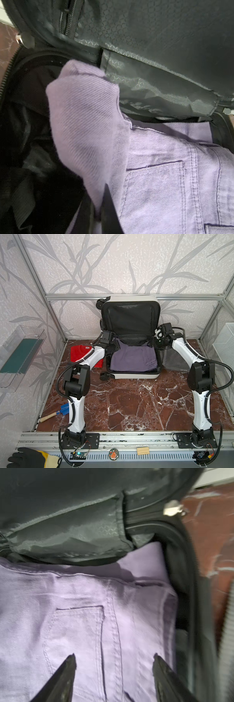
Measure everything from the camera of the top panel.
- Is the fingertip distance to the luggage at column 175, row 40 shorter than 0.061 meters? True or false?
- false
